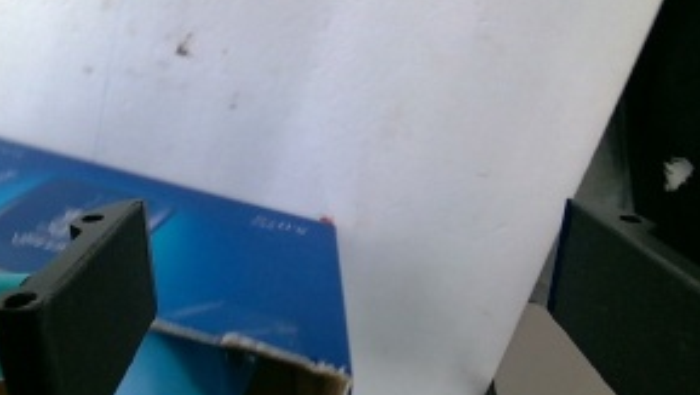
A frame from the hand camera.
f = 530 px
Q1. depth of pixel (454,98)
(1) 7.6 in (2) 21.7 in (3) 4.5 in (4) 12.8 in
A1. 4

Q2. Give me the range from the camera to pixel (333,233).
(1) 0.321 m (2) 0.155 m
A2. 1

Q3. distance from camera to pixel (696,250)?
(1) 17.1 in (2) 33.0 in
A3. 1

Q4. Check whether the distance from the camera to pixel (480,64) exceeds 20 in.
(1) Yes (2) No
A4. 2

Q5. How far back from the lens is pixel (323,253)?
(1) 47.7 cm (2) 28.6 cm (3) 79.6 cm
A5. 2

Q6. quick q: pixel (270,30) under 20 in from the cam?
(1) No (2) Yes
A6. 2

